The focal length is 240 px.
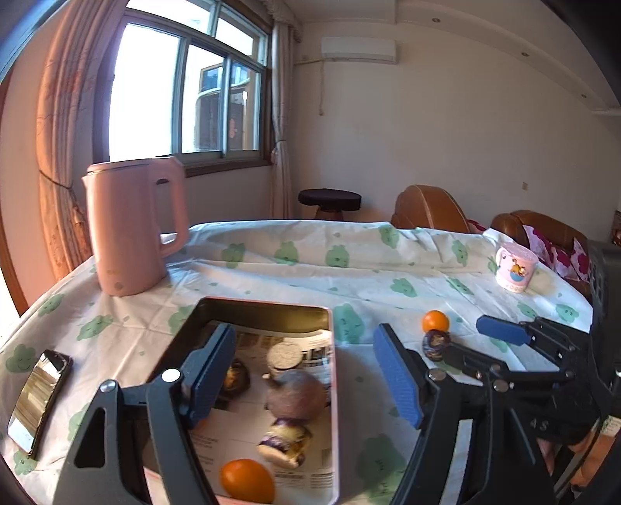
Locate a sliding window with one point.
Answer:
(186, 89)

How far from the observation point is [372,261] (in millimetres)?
430

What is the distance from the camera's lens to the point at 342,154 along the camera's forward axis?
90.61 inches

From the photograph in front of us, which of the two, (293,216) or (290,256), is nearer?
(290,256)

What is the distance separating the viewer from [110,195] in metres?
0.25

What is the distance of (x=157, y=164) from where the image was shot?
0.29m

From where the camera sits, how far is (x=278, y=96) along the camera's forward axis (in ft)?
6.05

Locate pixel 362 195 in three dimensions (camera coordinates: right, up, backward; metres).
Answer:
(0.633, 0.752, -2.429)

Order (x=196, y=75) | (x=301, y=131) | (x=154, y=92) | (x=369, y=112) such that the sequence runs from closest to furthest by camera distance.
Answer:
1. (x=154, y=92)
2. (x=196, y=75)
3. (x=369, y=112)
4. (x=301, y=131)

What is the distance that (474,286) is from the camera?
38.3 cm

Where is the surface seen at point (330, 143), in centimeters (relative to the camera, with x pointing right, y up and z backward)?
(29.1, 130.8, -228.3)

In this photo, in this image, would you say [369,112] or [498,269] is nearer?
[498,269]

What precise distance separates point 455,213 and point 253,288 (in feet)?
4.47

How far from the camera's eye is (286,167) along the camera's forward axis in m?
2.24

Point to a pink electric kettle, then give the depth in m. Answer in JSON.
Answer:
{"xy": [132, 229], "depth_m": 0.294}

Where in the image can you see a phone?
(39, 396)

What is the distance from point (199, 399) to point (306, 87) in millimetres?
2822

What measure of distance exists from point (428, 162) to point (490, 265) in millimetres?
2131

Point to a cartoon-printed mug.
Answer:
[515, 266]

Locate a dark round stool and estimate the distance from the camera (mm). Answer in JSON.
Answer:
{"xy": [330, 200], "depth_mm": 2017}

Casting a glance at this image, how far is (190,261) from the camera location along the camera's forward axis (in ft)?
1.31

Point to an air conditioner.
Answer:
(359, 49)

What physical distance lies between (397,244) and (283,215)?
2014 millimetres
